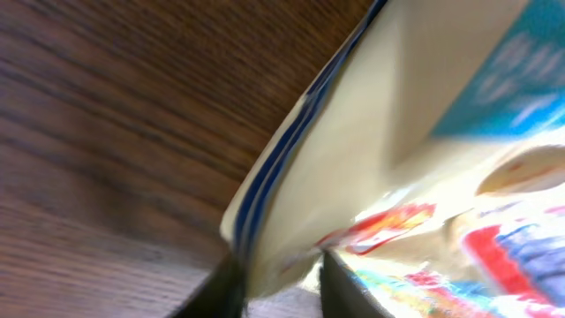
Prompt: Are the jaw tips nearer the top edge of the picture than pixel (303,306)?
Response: yes

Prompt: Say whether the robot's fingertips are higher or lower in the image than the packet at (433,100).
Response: lower

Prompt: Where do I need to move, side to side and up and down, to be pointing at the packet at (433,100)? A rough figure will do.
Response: 45 mm to the right / 52 mm up

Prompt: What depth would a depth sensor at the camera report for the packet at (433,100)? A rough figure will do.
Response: about 84 mm

